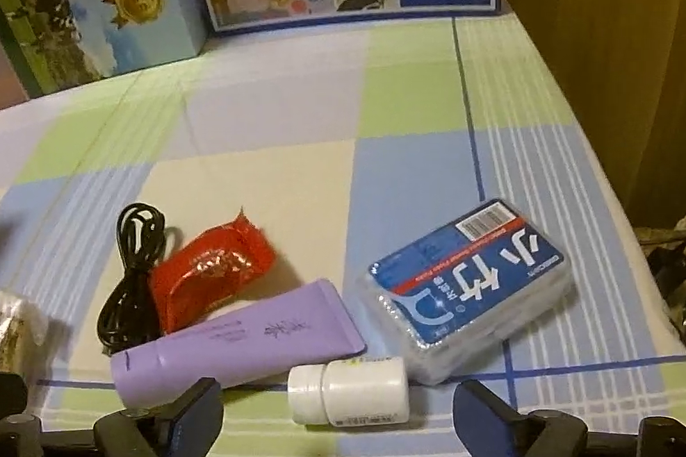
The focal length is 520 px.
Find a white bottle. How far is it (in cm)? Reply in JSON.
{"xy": [340, 392], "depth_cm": 20.2}
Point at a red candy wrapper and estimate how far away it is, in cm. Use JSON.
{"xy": [217, 264], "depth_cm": 24.8}
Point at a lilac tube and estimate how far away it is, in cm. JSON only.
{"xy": [305, 323], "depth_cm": 23.6}
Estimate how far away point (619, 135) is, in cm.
66.0
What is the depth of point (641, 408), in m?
0.195
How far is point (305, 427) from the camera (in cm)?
21.7
